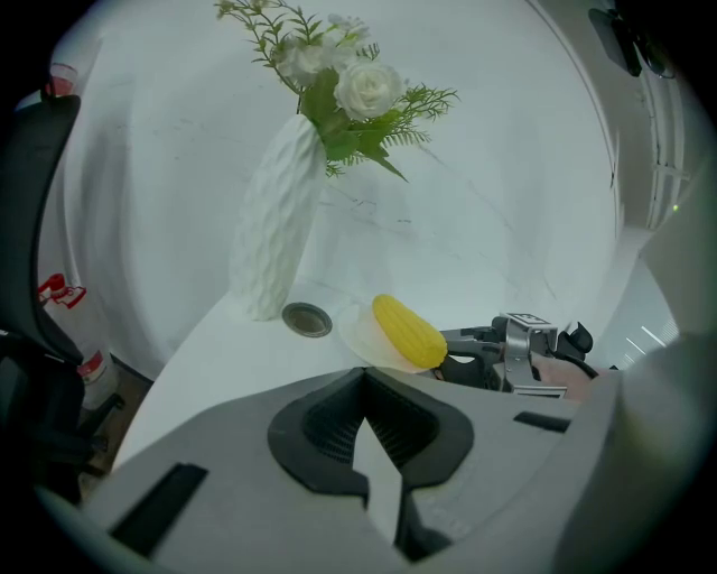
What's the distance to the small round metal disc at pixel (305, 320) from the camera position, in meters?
0.226 meters
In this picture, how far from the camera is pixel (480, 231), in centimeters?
34.1 centimeters
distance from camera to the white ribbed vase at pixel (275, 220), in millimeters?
133 millimeters
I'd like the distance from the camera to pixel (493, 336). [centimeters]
19.1 centimeters
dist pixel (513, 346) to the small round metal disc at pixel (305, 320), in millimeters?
264 millimeters
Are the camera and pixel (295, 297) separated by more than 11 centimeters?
Yes
